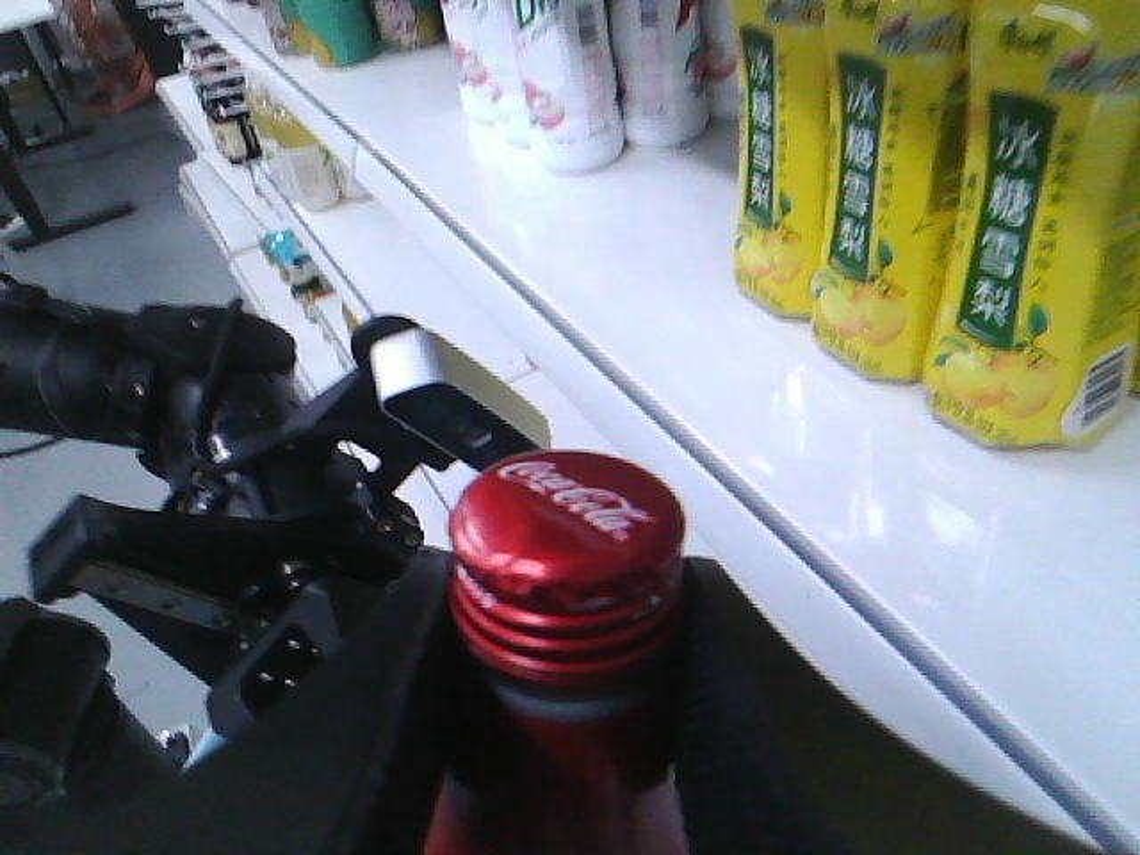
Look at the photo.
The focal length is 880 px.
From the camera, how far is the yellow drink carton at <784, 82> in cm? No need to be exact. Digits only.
35
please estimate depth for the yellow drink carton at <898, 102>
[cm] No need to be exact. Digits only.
31
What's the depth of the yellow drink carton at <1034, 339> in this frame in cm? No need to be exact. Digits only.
30
